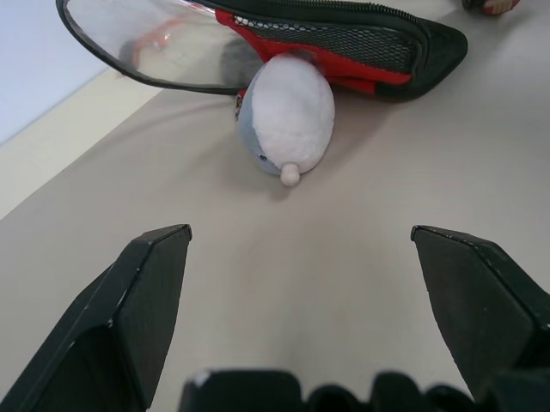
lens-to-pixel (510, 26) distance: 11 inches
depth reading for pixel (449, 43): 10 inches
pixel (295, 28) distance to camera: 8 inches
